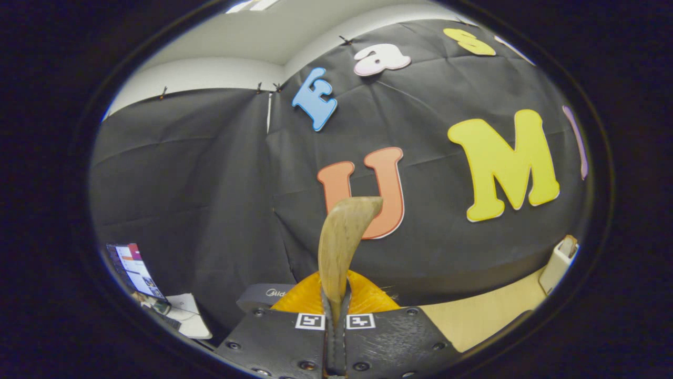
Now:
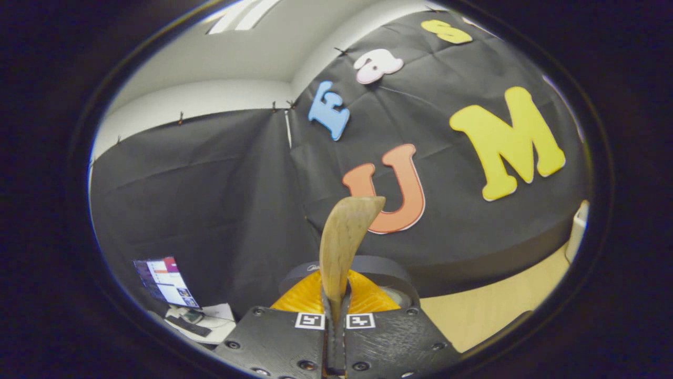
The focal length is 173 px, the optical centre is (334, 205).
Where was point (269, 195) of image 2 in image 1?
[237, 183]
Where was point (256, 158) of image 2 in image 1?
[230, 141]
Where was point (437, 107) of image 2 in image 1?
[437, 112]
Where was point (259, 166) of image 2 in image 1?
[232, 150]
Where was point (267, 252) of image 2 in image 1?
[230, 245]
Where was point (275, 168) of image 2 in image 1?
[248, 153]
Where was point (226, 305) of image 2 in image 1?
[189, 296]
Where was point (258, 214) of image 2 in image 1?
[223, 203]
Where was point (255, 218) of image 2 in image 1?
[219, 207]
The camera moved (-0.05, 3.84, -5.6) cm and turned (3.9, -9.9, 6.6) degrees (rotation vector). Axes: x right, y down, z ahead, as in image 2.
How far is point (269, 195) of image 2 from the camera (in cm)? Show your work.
Same point in image 1: (237, 183)
Lens distortion: too large to triangulate
Depth by eye: about 88.7 cm
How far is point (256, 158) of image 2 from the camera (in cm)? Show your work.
Same point in image 1: (230, 141)
Lens distortion: too large to triangulate
Depth by eye: about 90.5 cm
